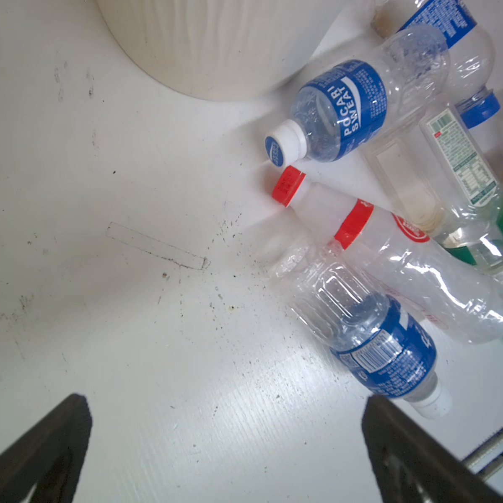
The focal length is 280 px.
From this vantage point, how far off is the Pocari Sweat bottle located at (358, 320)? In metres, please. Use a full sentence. The Pocari Sweat bottle located at (358, 320) lies at roughly 0.194 m from the camera.
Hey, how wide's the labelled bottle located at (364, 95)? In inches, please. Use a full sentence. The breadth of the labelled bottle located at (364, 95) is about 2.2 in.
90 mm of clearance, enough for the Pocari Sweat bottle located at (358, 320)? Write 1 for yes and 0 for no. 1
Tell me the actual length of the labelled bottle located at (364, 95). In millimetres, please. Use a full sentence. Along its longest axis, the labelled bottle located at (364, 95) measures 167 mm.
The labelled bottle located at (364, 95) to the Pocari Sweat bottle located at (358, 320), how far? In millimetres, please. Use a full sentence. As the crow flies, the labelled bottle located at (364, 95) to the Pocari Sweat bottle located at (358, 320) is 152 mm.
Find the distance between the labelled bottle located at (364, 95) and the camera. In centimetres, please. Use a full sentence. The camera is separated from the labelled bottle located at (364, 95) by 20.5 cm.
